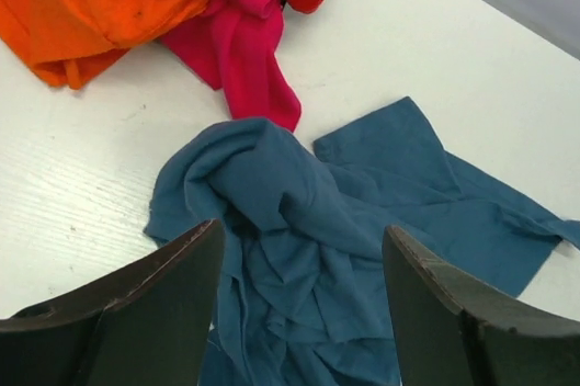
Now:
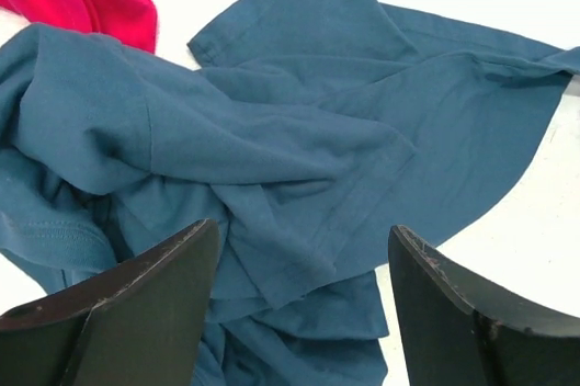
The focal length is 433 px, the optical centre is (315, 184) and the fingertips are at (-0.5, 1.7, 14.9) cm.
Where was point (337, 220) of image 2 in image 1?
[383, 293]
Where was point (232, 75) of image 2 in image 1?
[340, 172]
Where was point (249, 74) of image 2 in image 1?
[351, 175]
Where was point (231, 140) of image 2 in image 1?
[348, 221]
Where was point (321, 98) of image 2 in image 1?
[392, 205]
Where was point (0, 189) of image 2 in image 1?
[205, 208]
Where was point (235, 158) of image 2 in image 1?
[348, 233]
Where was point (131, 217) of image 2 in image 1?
[259, 250]
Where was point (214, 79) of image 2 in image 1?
[333, 174]
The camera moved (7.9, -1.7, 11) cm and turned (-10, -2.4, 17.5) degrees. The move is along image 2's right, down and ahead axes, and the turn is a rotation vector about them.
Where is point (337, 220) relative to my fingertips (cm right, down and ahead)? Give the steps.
Match in image 1: (383, 293)
Lens distortion: small
With the camera's turn undone = (383, 293) rotated by (10, 2.4, -17.5) degrees = (418, 189)
Parallax in x = 418 - 337 = 81 px
Pixels from centre = 418 - 315 = 103 px
Depth = (focal length · move right - pixels from centre · move ahead) / parallax = (433 · 7.9 - 103 · 11) / 81 = (3420.7 - 1133) / 81 = 2287.7 / 81 = 28.2 cm
Right of the camera = (x - centre x) · depth / focal length = (337 - 315) · 28.2 / 433 = 1.4 cm
Down from the camera = (y - centre y) · depth / focal length = (220 - 184) · 28.2 / 433 = 2.3 cm
Offset = (right, down, depth) - fingertips = (1.4, 2.3, 28.2) - (-0.5, 1.7, 14.9) = (1.9, 0.6, 13.3) cm
Is that point where the fingertips would close? no
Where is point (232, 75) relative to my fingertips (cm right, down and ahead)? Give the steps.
Match in image 1: (340, 172)
Lens distortion: small
With the camera's turn undone = (340, 172) rotated by (10, 2.4, -17.5) degrees = (342, 86)
Parallax in x = 342 - 232 = 110 px
Pixels from centre = 342 - 315 = 27 px
Depth = (focal length · move right - pixels from centre · move ahead) / parallax = (433 · 7.9 - 27 · 11) / 110 = (3420.7 - 297) / 110 = 3123.7 / 110 = 28.4 cm
Right of the camera = (x - centre x) · depth / focal length = (232 - 315) · 28.4 / 433 = -5.4 cm
Down from the camera = (y - centre y) · depth / focal length = (75 - 184) · 28.4 / 433 = -7.1 cm
Offset = (right, down, depth) - fingertips = (-5.4, -7.1, 28.4) - (-0.5, 1.7, 14.9) = (-4.9, -8.8, 13.5) cm
Is that point where the fingertips would close? no
